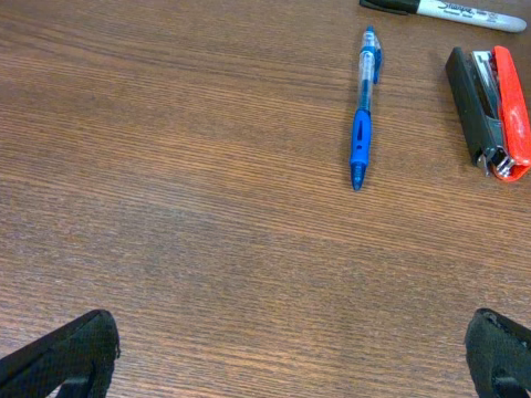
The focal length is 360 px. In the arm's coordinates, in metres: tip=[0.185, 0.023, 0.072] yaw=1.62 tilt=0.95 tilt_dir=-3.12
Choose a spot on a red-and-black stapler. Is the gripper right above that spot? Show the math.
Red-and-black stapler: at (483, 77)
Where the gripper would land: (286, 355)
Offset right in the image ≈ 0.129 m
Offset up in the image ≈ 0.172 m
Image right, in the arm's axes = (cos(yaw), sin(yaw)) = (cos(1.62), sin(1.62)) = (-0.049, 0.999)
Image up, in the arm's axes = (-sin(yaw), cos(yaw)) = (-0.999, -0.049)
Move = offset right × image right + offset up × image up = 0.129 × (-0.049, 0.999) + 0.172 × (-0.999, -0.049) = (-0.178, 0.120) m
Target = tip + move = (0.185, 0.023) + (-0.178, 0.120) = (0.007, 0.143) m
Distance to move = √((-0.178)² + 0.120²) = 0.215 m
Lined up (within 0.02 m)? 0.215 ≥ 0.02, so no
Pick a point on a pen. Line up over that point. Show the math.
Pen: at (370, 54)
Where the gripper would land: (286, 355)
Offset right in the image ≈ 0.056 m
Offset up in the image ≈ 0.197 m
Image right, in the arm's axes = (cos(yaw), sin(yaw)) = (cos(1.62), sin(1.62)) = (-0.049, 0.999)
Image up, in the arm's axes = (-sin(yaw), cos(yaw)) = (-0.999, -0.049)
Move = offset right × image right + offset up × image up = 0.056 × (-0.049, 0.999) + 0.197 × (-0.999, -0.049) = (-0.200, 0.046) m
Target = tip + move = (0.185, 0.023) + (-0.200, 0.046) = (-0.015, 0.069) m
Distance to move = √((-0.200)² + 0.046²) = 0.205 m
Already lined up (within 0.02 m)? 0.205 ≥ 0.02, so no
